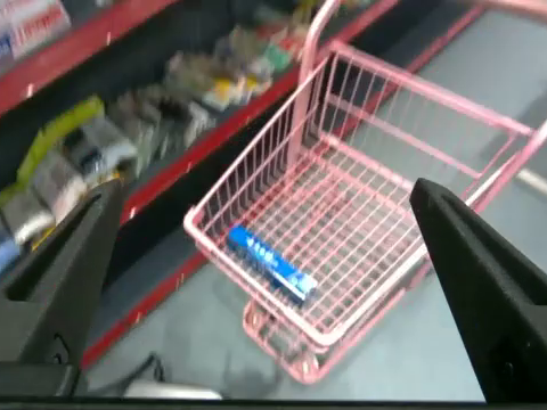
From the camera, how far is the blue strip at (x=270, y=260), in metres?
0.711 metres
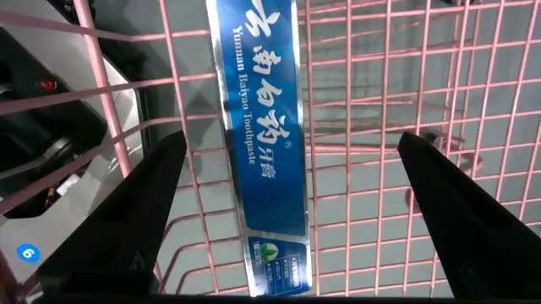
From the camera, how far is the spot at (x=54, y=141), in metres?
0.656 metres
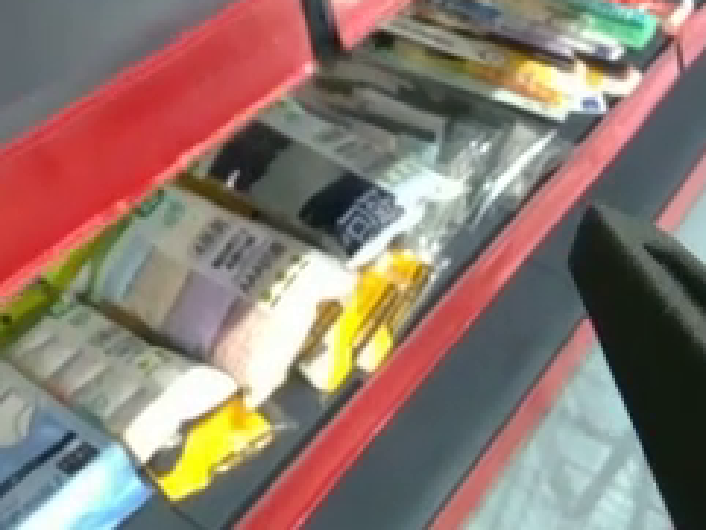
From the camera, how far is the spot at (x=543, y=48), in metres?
1.126 metres
